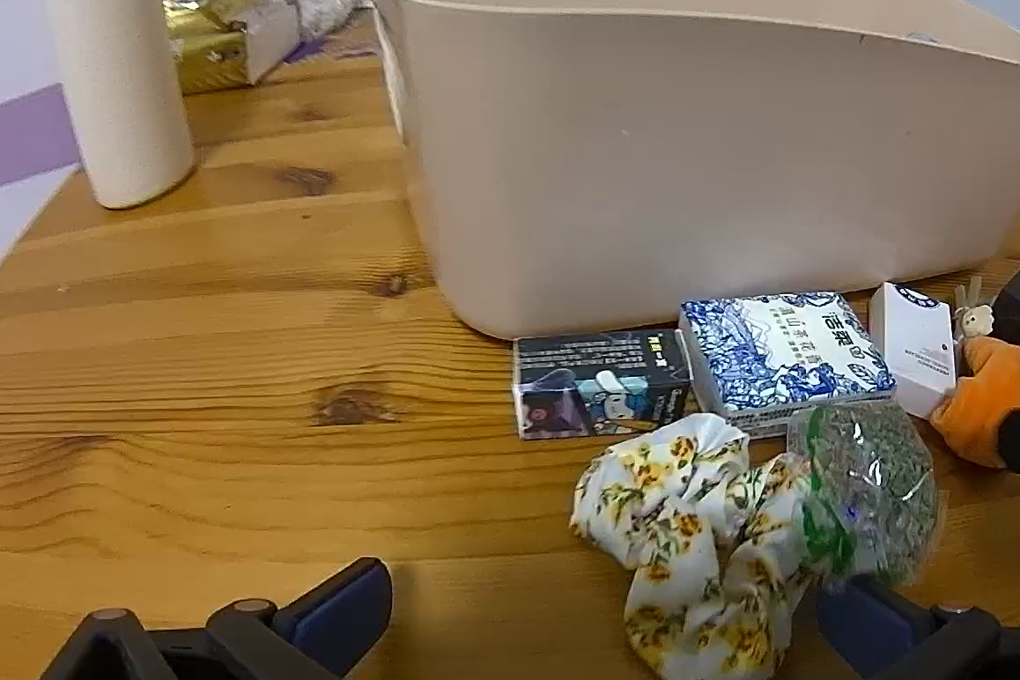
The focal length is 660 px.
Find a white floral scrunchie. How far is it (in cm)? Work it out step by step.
Location: (672, 499)
Edge pixels: (627, 595), (800, 507)
Apparent size = √((800 − 627)² + (595 − 507)²) = 194 px
Real size ≈ 4.6 cm
Depth = focal length × real size ÷ apparent size = 660 × 4.6 ÷ 194 = 15.6 cm
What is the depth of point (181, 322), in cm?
22.0
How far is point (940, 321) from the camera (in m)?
0.238
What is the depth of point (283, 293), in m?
0.235
